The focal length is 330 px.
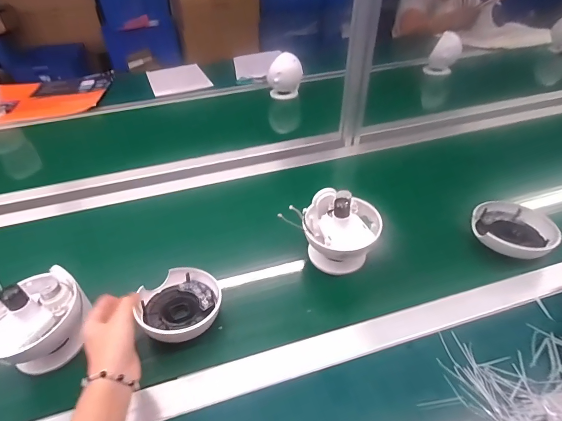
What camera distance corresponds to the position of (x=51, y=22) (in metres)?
2.165

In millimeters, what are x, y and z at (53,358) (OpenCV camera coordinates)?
(-300, 195, 417)

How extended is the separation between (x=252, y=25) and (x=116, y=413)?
8.051 feet

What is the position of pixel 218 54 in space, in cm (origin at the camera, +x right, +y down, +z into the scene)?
(-45.3, -111.0, 231.6)

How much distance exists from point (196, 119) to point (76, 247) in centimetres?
57.1

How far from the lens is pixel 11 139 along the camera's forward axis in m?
1.062

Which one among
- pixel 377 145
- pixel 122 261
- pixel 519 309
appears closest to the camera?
pixel 519 309

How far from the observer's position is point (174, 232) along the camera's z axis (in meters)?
1.185

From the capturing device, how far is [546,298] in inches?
19.95

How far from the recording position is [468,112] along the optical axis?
1.092 m

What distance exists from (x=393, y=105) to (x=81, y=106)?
1.194 metres

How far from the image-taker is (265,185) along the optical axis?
4.189ft

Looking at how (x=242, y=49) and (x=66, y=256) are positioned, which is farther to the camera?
(x=242, y=49)

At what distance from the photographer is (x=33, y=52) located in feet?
6.828

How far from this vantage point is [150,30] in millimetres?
2327

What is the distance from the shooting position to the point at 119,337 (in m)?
0.333

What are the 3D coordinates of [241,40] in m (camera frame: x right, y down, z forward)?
(-0.284, -1.193, 2.299)

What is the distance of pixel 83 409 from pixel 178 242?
93.1 cm

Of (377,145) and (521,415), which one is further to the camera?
(377,145)

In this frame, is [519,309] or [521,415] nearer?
[521,415]

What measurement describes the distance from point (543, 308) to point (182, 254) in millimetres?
1012

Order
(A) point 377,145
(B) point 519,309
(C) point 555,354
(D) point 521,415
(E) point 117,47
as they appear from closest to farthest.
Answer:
(D) point 521,415 < (C) point 555,354 < (B) point 519,309 < (A) point 377,145 < (E) point 117,47

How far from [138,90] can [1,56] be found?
159.2 cm
